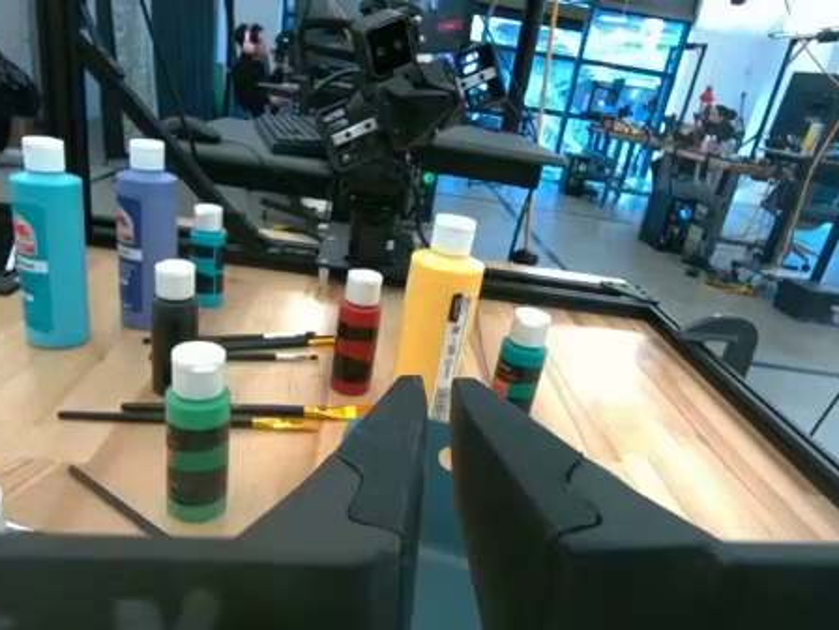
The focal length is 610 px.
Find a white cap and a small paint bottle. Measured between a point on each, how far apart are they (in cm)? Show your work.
White cap: at (199, 357), depth: about 30.9 cm
Small paint bottle: at (199, 394), depth: about 30.8 cm
Gap across the image: about 1.9 cm
Depth gap = 30.9 - 30.8 = 0.1 cm
Distance = sqrt(gap across the image^2 + depth gap^2) = sqrt(1.9^2 + 0.1^2) = 1.9 cm
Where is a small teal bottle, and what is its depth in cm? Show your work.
Location: (45, 188)
Edges: (43, 136), (54, 348)
Size in pixels = sqrt((54 - 43)^2 + (348 - 136)^2) = 212 px
True size: about 16.3 cm
Distance = focal length * true size / size in pixels = 610 * 16.3 / 212 = 46.9 cm
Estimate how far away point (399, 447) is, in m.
0.076
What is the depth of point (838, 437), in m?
2.425
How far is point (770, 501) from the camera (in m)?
0.437
